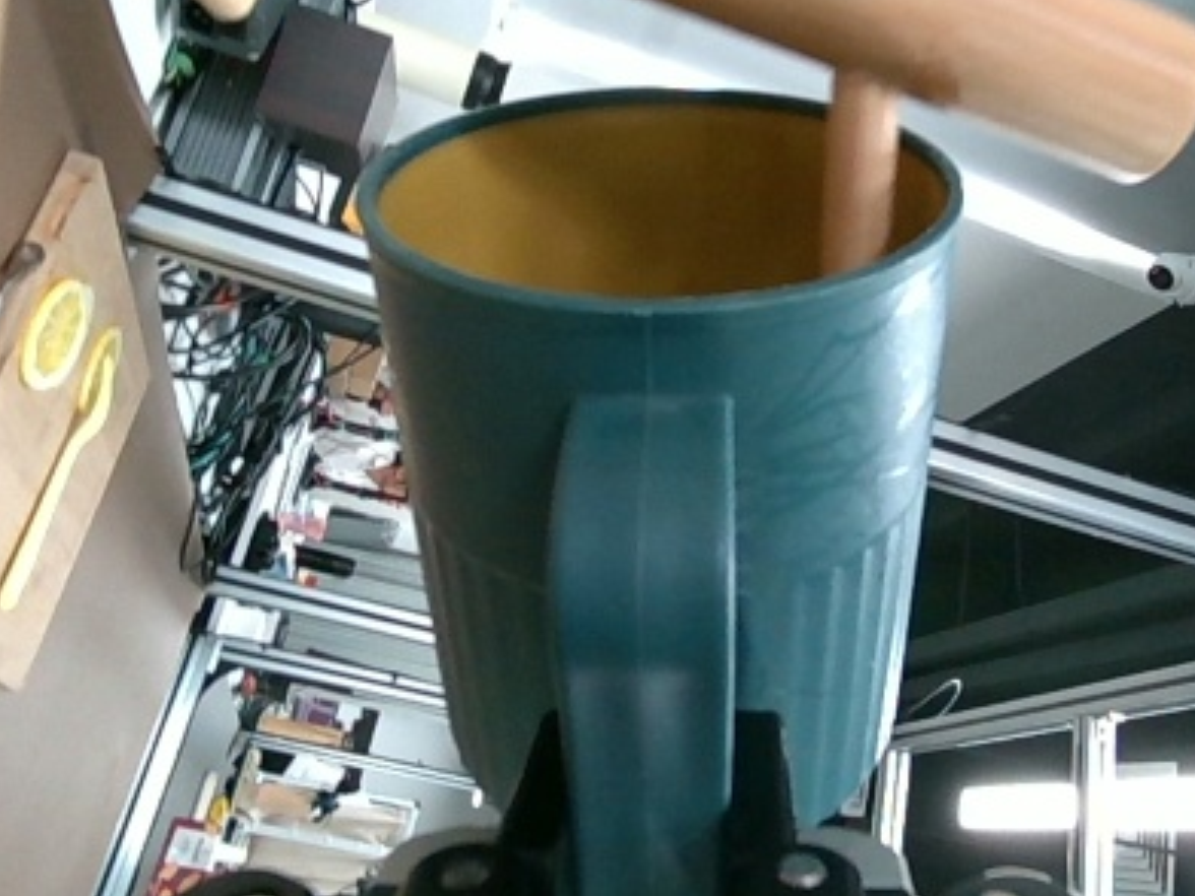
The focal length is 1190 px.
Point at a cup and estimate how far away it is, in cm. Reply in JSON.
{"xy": [669, 425], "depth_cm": 12.1}
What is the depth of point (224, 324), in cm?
113.2
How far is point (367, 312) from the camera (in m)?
0.789
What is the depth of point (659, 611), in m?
0.112
